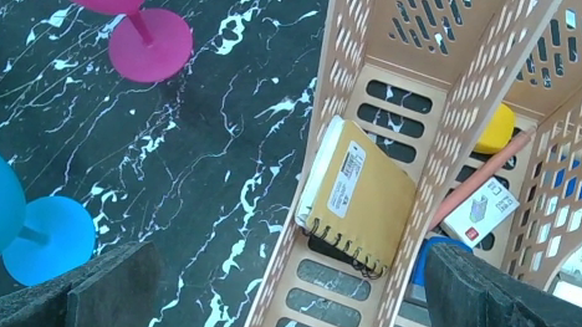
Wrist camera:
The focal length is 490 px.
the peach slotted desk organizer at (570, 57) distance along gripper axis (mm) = 194
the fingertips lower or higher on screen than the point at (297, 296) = higher
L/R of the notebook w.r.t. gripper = right
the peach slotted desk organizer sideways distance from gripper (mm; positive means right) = 184
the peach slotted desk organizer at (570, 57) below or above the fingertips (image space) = above
